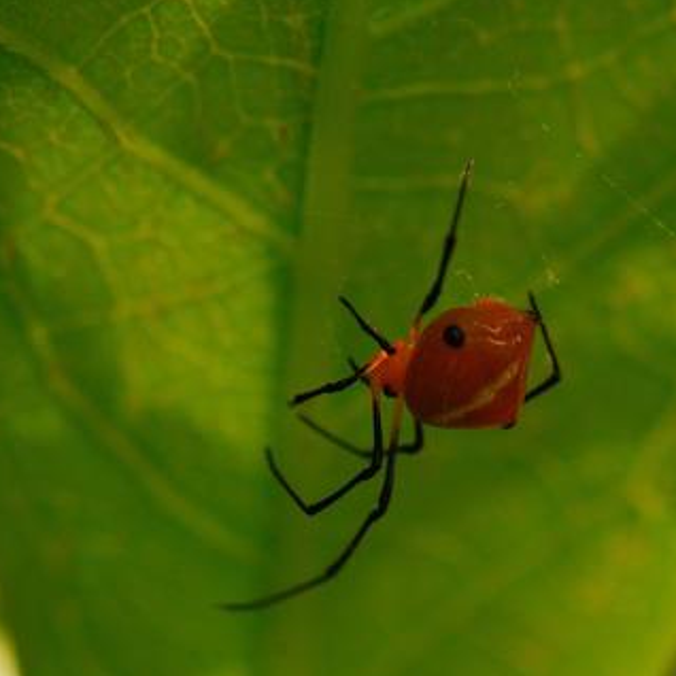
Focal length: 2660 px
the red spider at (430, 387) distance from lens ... 0.075 meters
